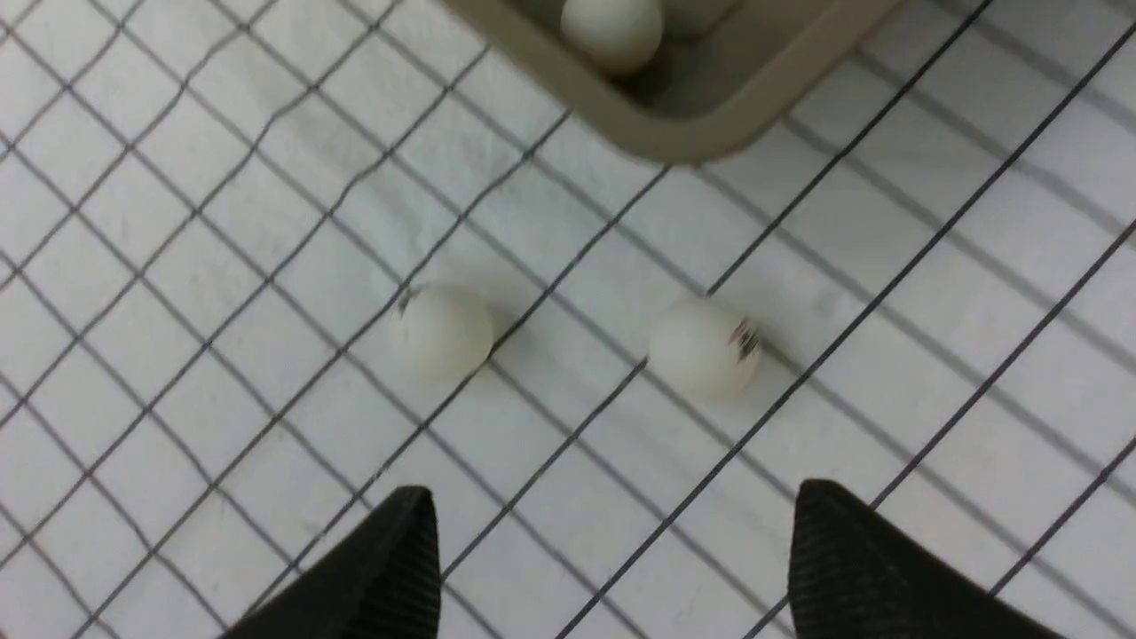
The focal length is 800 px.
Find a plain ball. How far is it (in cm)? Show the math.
Location: (613, 27)
Endpoints: (564, 38), (661, 38)
Size in pixels = 661 - 564 = 97 px
Actual size ≈ 3.7 cm
Depth = focal length × actual size / size in pixels = 800 × 3.7 / 97 = 30.5 cm
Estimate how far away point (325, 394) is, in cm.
33.1
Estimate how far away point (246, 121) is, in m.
0.359
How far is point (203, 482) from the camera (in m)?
0.335
